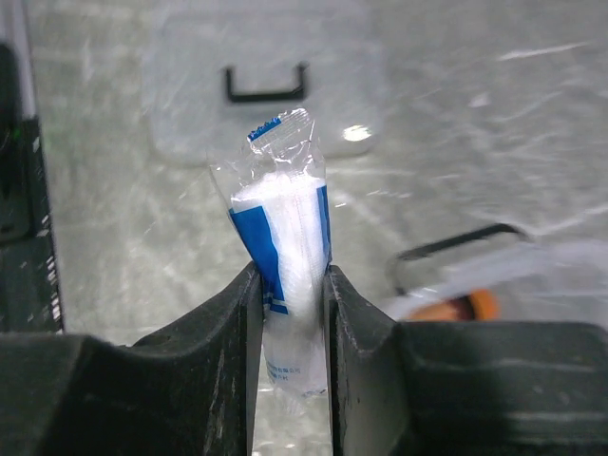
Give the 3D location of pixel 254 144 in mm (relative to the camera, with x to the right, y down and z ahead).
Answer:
(-21, -30, 139)

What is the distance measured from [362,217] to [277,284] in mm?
233

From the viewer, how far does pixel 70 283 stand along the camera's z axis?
1.059 ft

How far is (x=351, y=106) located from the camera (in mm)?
378

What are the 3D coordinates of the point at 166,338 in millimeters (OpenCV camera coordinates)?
(-30, 23, 77)

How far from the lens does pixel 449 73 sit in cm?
39.4

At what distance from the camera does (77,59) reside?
36.8cm

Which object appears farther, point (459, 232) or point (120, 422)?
point (459, 232)

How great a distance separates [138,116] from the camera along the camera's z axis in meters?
0.360

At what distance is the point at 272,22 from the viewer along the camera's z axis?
1.287ft

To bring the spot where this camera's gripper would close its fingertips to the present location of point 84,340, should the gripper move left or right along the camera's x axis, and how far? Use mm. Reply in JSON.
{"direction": "left", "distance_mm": 19}

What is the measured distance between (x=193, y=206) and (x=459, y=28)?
1.126ft

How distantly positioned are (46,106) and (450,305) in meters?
0.412

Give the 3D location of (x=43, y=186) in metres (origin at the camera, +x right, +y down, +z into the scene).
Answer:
(-0.245, -0.035, 0.338)

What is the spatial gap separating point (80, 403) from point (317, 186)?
0.346ft

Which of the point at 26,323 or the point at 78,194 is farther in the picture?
the point at 78,194

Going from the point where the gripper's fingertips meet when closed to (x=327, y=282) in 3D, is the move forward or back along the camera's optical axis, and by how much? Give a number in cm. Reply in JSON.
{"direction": "back", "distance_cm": 2.7}

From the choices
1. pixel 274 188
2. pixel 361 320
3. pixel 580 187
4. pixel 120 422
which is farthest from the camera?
pixel 580 187

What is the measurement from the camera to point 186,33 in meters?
0.382

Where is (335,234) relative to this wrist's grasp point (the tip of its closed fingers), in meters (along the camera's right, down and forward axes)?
(0.026, -0.009, 0.199)

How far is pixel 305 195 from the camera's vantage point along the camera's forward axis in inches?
5.09

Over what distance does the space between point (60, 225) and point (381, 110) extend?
323mm

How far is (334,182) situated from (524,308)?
0.213 metres

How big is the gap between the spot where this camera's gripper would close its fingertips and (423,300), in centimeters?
18.8

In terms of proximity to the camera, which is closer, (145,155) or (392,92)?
(145,155)

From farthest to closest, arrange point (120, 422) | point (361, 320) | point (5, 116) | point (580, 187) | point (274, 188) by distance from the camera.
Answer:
point (580, 187), point (5, 116), point (274, 188), point (361, 320), point (120, 422)

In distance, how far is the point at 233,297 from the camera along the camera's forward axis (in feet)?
0.348
